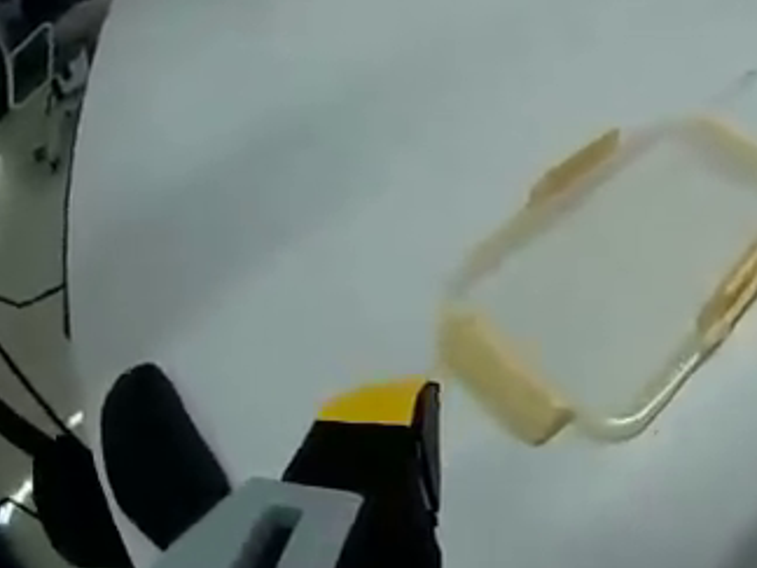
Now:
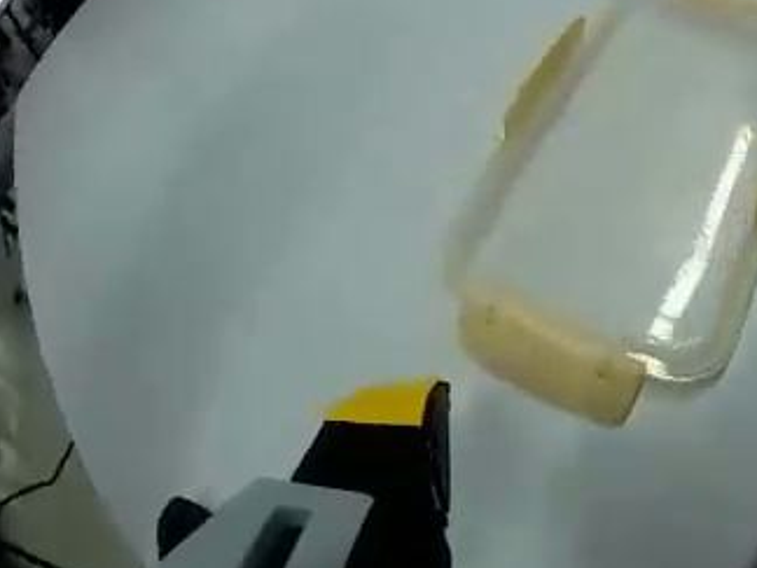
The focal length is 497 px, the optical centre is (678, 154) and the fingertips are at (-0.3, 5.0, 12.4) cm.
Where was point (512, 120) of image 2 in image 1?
[538, 193]
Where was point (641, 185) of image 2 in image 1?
[619, 276]
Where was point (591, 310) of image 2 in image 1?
[547, 355]
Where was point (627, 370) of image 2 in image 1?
[560, 406]
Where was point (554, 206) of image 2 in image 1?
[547, 271]
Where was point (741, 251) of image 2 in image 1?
[680, 347]
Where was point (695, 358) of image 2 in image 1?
[613, 415]
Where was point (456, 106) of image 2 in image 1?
[492, 168]
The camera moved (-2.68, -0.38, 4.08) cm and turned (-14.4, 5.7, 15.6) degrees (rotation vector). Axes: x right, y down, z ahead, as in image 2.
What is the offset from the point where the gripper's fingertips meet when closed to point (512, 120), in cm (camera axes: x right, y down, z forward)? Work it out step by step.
In image 1: (538, 193)
Lens distortion: small
With the camera's turn undone = (538, 193) rotated by (14.4, -5.7, -15.6) degrees = (482, 113)
Parallax in x = 482 - 512 = -30 px
Pixels from centre = 482 - 678 = -196 px
Depth = (focal length · move right - pixels from centre · move ahead) / parallax = (497 · (-2.68) - (-196) · 4.08) / (-30) = (-1331.96 - (-799.68)) / (-30) = -532.28 / (-30) = 17.7 cm
Right of the camera ≈ -6.2 cm
Down from the camera ≈ -1.3 cm
From the fingertips = (right, down, depth) - fingertips = (-6.2, -1.3, 17.7) - (-0.3, 5.0, 12.4) = (-5.9, -6.3, 5.3) cm
If I closed now, would that point be between the fingertips? no
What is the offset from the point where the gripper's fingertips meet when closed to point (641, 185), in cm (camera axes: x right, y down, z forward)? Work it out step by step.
In image 1: (619, 276)
Lens distortion: small
With the camera's turn undone = (619, 276) rotated by (14.4, -5.7, -15.6) degrees = (589, 169)
Parallax in x = 589 - 641 = -52 px
Pixels from centre = 589 - 678 = -89 px
Depth = (focal length · move right - pixels from centre · move ahead) / parallax = (497 · (-2.68) - (-89) · 4.08) / (-52) = (-1331.96 - (-363.12)) / (-52) = -968.84 / (-52) = 18.6 cm
Right of the camera = (x - centre x) · depth / focal length = (641 - 678) · 18.6 / 497 = -1.4 cm
Down from the camera = (y - centre y) · depth / focal length = (185 - 154) · 18.6 / 497 = 1.2 cm
From the fingertips = (right, down, depth) - fingertips = (-1.4, 1.2, 18.6) - (-0.3, 5.0, 12.4) = (-1.1, -3.8, 6.2) cm
If I closed now, would that point be between the fingertips? no
